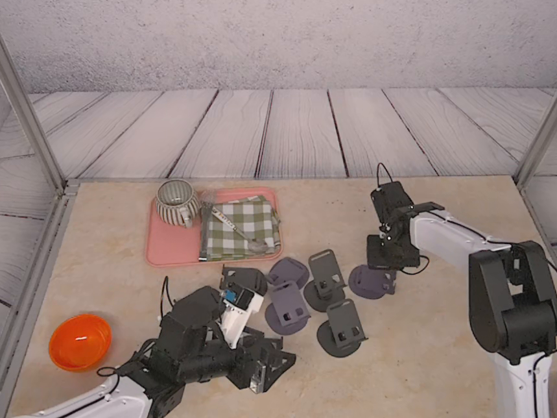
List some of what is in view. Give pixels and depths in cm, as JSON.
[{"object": "green checkered cloth", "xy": [255, 217], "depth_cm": 114.4}, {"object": "white handled spoon", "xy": [260, 246], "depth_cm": 107.8}]
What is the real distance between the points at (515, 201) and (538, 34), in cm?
40.1
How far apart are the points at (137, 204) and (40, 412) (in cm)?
72.8
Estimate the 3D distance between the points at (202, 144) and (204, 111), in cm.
9.5
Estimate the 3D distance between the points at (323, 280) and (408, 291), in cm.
19.4
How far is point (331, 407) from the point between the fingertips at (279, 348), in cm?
16.2
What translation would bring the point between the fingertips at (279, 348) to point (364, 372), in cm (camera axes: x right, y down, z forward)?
16.2, 7.1, 9.7
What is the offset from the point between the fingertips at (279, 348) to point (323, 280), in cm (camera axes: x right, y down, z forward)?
9.2, -9.5, 15.4
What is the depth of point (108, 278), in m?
1.054
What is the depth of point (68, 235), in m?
1.142
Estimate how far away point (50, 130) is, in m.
1.162
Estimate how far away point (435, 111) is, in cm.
113.0
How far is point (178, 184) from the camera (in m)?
1.150
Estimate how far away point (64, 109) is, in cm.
111.8
